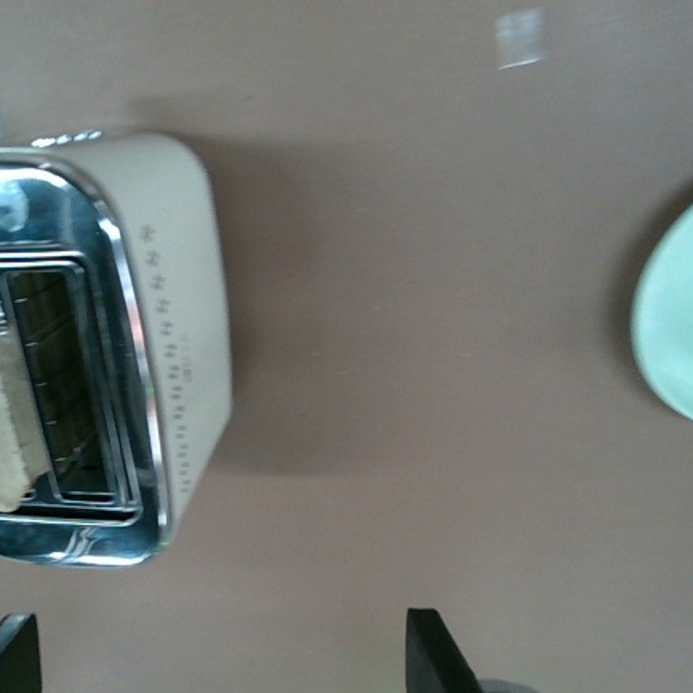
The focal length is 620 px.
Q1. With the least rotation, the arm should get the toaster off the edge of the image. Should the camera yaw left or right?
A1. right

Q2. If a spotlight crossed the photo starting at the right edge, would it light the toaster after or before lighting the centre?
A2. after

